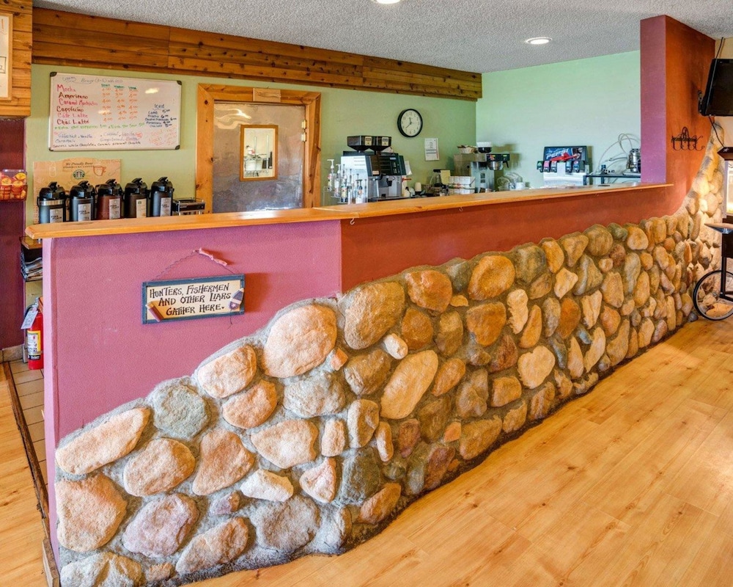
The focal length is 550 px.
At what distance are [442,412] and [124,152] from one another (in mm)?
2996

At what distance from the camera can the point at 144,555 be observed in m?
1.64

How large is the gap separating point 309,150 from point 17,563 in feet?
12.2

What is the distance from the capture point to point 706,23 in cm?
382

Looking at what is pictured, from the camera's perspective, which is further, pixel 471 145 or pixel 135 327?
pixel 471 145

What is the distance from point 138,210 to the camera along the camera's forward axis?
3707mm

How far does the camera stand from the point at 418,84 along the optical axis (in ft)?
17.9

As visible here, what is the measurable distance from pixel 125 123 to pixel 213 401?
9.55 ft

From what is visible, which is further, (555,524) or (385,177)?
(385,177)

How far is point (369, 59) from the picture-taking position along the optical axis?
5012 millimetres

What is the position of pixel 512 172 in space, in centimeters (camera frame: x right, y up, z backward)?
(158, 131, -596)

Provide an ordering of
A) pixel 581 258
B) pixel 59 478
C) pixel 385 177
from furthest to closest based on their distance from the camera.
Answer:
pixel 385 177 → pixel 581 258 → pixel 59 478

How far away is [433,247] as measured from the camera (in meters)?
2.21

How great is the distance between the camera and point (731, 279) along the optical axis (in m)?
4.36

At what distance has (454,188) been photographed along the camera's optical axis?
568 cm

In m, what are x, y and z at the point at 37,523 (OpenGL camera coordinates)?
(-1.20, -0.84, -2.02)

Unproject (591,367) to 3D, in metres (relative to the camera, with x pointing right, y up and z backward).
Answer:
(1.28, -0.42, -3.14)

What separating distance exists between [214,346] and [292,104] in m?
3.46

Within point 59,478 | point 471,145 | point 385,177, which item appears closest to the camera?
point 59,478

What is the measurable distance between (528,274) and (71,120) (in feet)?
10.2

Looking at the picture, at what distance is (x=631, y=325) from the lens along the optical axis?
11.6 feet

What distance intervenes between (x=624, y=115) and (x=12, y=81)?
15.5ft

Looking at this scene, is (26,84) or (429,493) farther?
(26,84)
